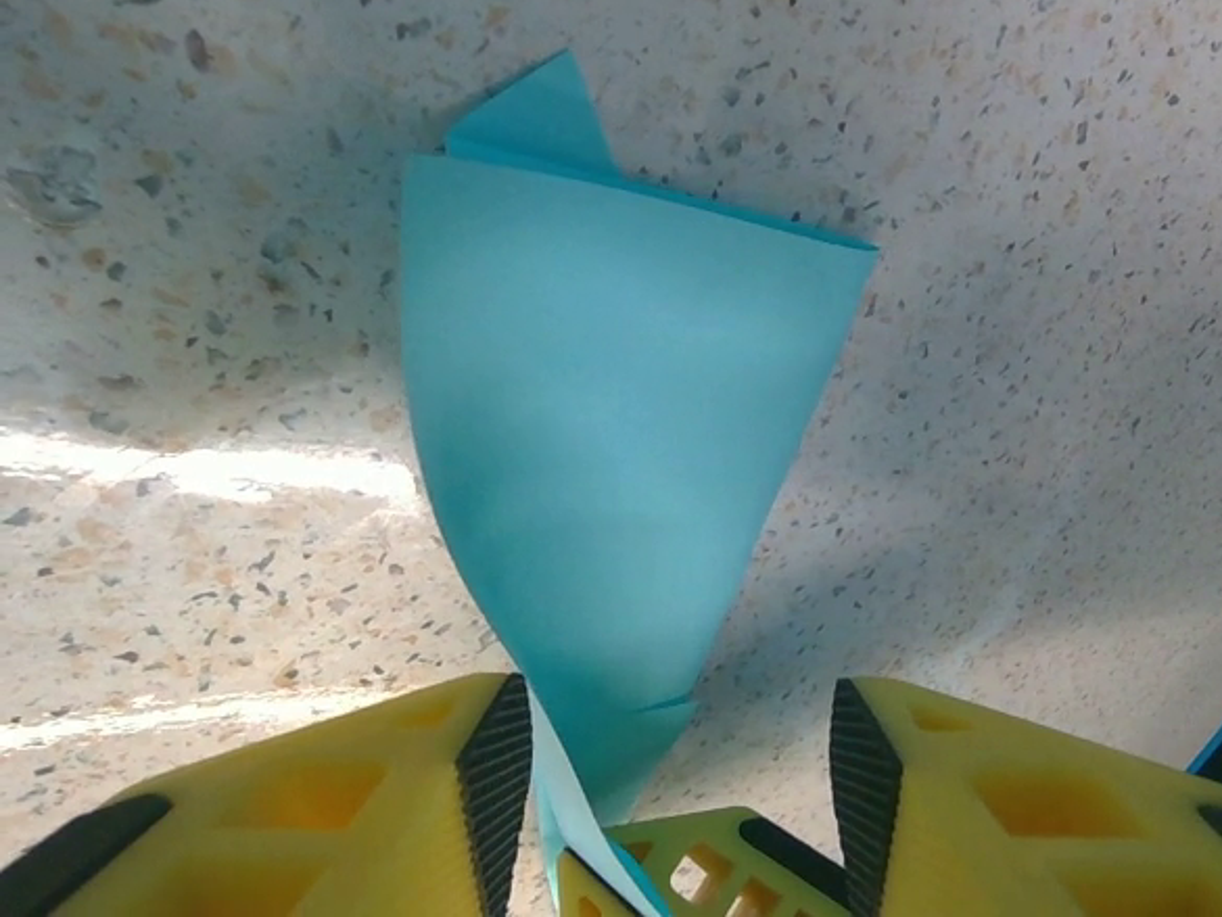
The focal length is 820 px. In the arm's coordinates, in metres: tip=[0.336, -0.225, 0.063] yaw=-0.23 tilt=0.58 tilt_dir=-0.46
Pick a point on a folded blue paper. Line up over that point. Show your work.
Folded blue paper: at (606, 460)
Going straight down, the gripper lands at: (510, 480)
Gap right in the image ≈ 0.017 m
Gap up in the image ≈ -0.002 m
Image right, in the arm's axes = (cos(yaw), sin(yaw)) = (cos(-0.23), sin(-0.23)) = (0.974, -0.228)
Image up, in the arm's axes = (-sin(yaw), cos(yaw)) = (0.228, 0.974)
Move = gap right × image right + gap up × image up = 0.017 × (0.974, -0.228) + (-0.002) × (0.228, 0.974) = (0.016, -0.006) m
Target = tip + move = (0.336, -0.225) + (0.016, -0.006) = (0.352, -0.231) m
Length of the move = √(0.016² + (-0.006)²) = 0.017 m
Already lined up (within 0.02 m)? 0.017 < 0.02, so yes
